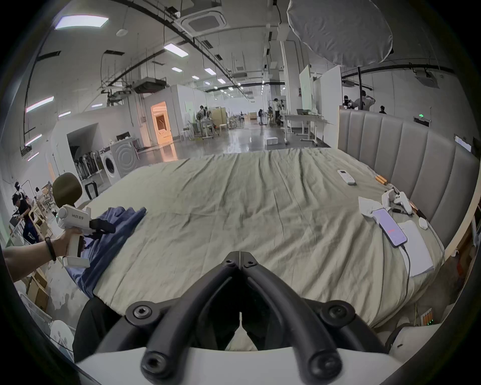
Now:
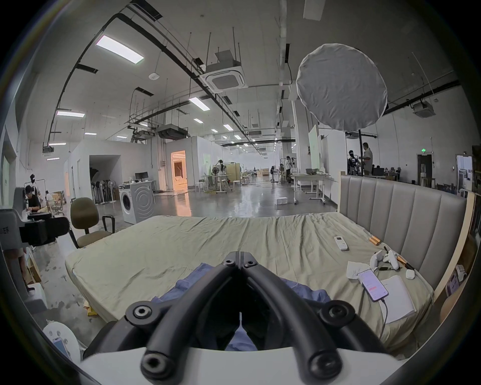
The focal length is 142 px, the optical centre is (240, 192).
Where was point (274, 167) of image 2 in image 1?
[262, 110]
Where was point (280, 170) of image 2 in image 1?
[269, 113]
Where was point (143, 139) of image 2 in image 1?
[119, 100]
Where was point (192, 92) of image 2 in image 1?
[167, 40]
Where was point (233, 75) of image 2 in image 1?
[212, 15]
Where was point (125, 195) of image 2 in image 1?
[107, 159]
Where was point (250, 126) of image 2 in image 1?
[234, 69]
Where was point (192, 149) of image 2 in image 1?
[173, 99]
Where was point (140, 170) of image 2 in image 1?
[120, 131]
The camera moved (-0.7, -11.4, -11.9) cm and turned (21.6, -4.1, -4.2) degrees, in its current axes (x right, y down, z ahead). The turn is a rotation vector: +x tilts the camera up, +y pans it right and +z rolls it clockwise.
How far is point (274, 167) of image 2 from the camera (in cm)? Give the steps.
Same point in image 1: (262, 110)
Lens distortion: too large to triangulate
Depth ≈ 740.1 cm
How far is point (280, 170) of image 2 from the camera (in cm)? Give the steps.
Same point in image 1: (269, 113)
Lens distortion: too large to triangulate
Depth ≈ 727.9 cm
